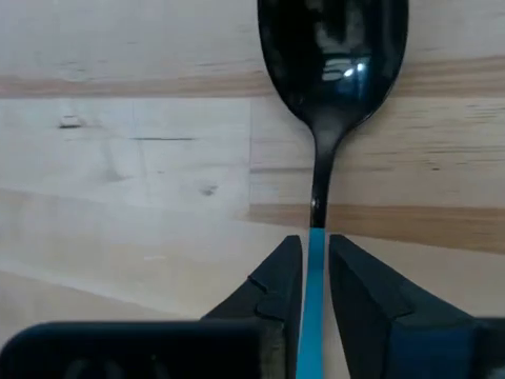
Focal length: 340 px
Please give the horizontal and the vertical move that line up the jaws with the spoon at x=330, y=100.
Right 0.003 metres, up 0.045 metres.
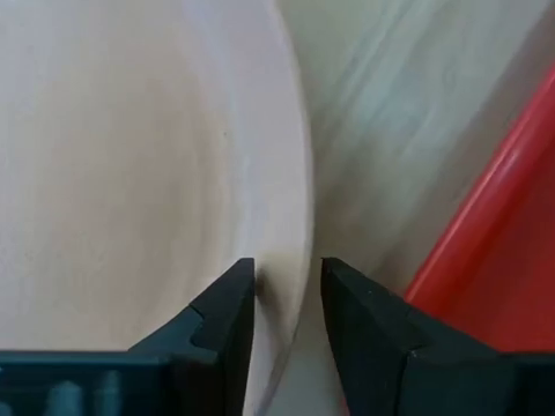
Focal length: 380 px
Please give the horizontal and the vertical move that line up the jaws with the tray at x=532, y=231.
Right 0.077 metres, up 0.009 metres.
